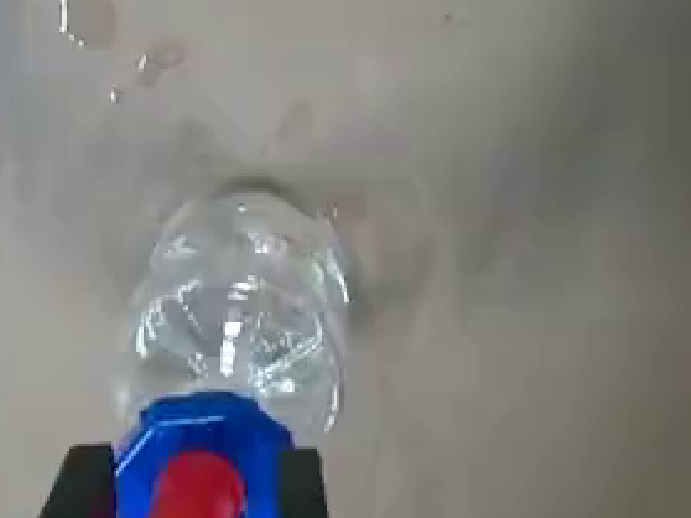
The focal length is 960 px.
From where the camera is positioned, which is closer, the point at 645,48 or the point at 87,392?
the point at 645,48

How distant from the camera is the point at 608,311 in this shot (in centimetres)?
28.4

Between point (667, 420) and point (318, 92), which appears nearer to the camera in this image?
point (318, 92)

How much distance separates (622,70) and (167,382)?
0.477 feet

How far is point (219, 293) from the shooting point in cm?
21.5

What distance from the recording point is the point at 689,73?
0.848 ft

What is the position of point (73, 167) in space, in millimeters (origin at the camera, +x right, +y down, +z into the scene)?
(-78, -26, 267)

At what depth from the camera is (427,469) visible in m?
0.303

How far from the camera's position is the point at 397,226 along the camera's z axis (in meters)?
0.274

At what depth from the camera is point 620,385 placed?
29.2 cm

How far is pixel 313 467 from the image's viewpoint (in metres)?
0.143

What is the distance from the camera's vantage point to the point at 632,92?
10.25 inches

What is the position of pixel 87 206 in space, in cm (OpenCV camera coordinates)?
(-7.4, -1.5, 27.1)

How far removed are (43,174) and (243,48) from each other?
0.069 metres

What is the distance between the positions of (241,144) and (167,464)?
115mm

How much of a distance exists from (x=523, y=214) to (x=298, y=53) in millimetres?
77

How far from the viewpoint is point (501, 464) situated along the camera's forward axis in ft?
0.992

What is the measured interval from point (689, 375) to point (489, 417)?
58mm

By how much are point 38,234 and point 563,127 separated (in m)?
0.151

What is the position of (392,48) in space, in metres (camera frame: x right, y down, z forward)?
(0.012, -0.057, 0.255)

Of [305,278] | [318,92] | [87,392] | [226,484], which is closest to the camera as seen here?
[226,484]

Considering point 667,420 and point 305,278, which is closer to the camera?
point 305,278

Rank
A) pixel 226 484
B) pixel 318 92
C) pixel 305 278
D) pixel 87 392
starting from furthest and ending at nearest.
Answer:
1. pixel 87 392
2. pixel 318 92
3. pixel 305 278
4. pixel 226 484
